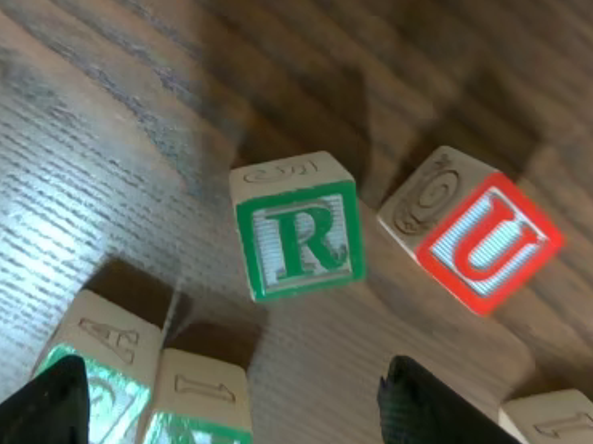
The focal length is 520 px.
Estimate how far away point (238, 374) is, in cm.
17.0
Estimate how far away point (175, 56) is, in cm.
14.3
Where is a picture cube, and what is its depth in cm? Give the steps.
Position in the image: (197, 420)
Endpoints: (145, 415), (251, 442)
Span in the image = sqrt((251 - 145)^2 + (442 - 415)^2) = 109 px
Real span ≈ 3.1 cm
Depth = focal length * real span / span in the image = 520 * 3.1 / 109 = 14.8 cm
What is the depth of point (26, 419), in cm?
7.1
